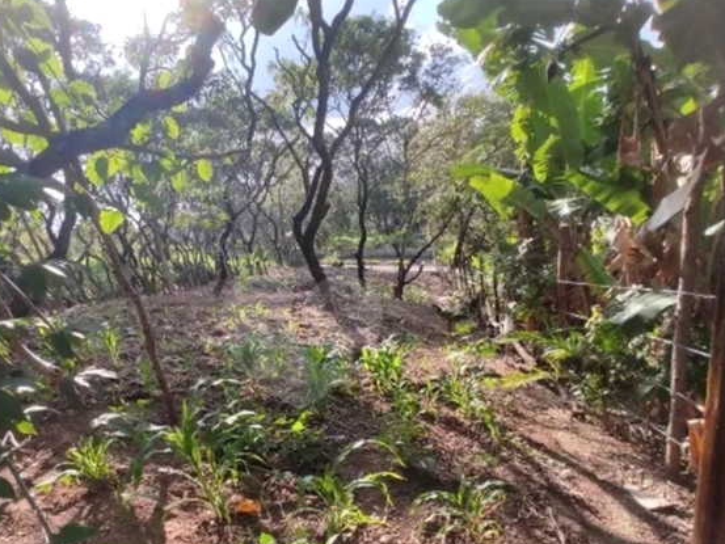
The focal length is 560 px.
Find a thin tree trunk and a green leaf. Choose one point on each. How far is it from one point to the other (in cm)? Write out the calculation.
Thin tree trunk: pixel (682, 329), depth: about 270.9 cm
Green leaf: pixel (567, 123), depth: about 374.4 cm
Gap across the image: about 139.9 cm
Depth gap = 374.4 - 270.9 = 103.5 cm
Distance = sqrt(gap across the image^2 + depth gap^2) = sqrt(139.9^2 + 103.5^2) = 174.0 cm
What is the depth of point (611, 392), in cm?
347.5
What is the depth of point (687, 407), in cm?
279.6
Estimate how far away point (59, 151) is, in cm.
188.9
